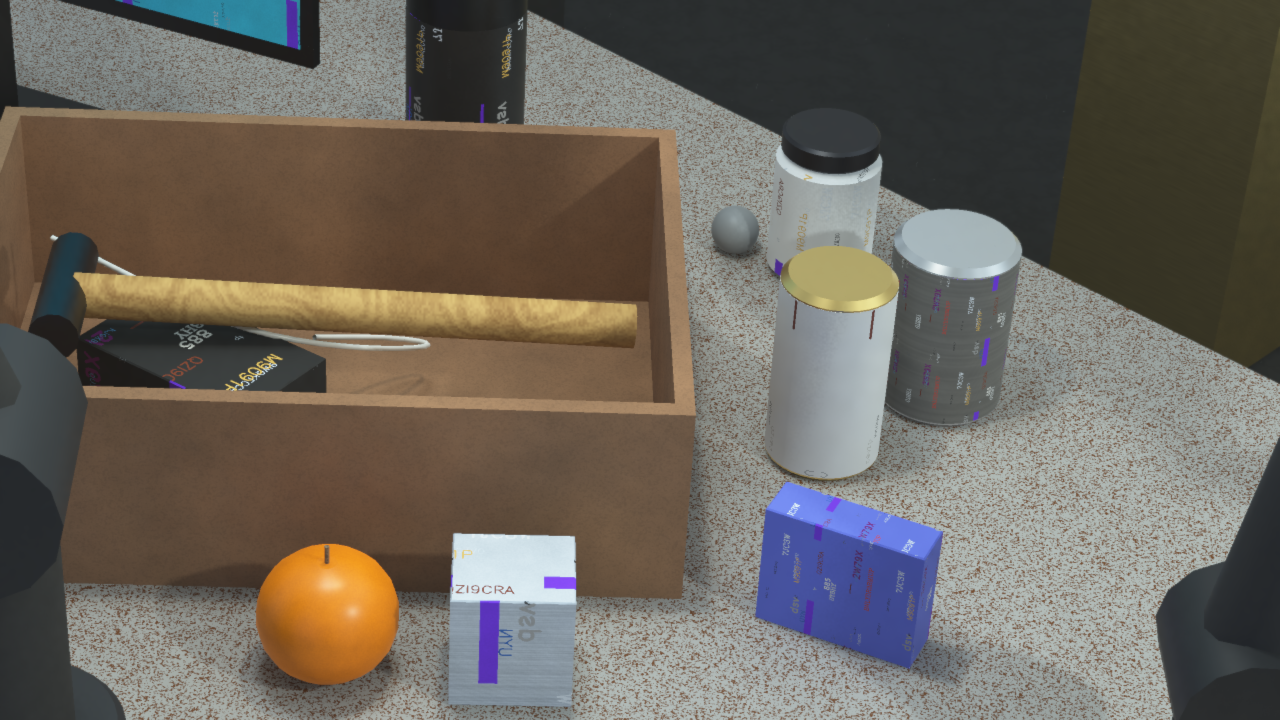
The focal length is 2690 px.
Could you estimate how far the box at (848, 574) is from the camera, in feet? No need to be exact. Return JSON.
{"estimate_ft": 5}
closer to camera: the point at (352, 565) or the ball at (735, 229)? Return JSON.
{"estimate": "point at (352, 565)"}
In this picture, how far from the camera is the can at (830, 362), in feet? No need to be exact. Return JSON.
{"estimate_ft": 5}
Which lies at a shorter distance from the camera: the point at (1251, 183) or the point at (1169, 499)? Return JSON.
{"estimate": "point at (1169, 499)"}
